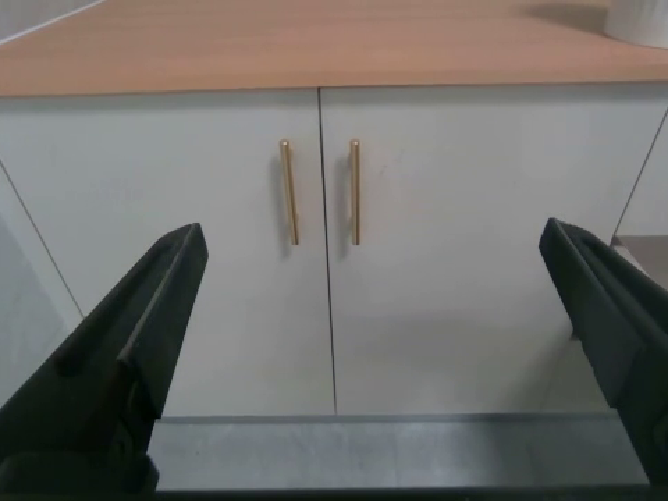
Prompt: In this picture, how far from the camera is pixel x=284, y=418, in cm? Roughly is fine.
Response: ~101 cm

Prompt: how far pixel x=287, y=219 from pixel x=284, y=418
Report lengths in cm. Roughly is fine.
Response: ~58 cm

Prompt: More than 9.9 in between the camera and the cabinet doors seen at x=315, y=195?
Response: yes

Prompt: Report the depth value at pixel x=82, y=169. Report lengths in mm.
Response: ~560 mm

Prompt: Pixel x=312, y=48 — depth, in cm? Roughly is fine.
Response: ~56 cm

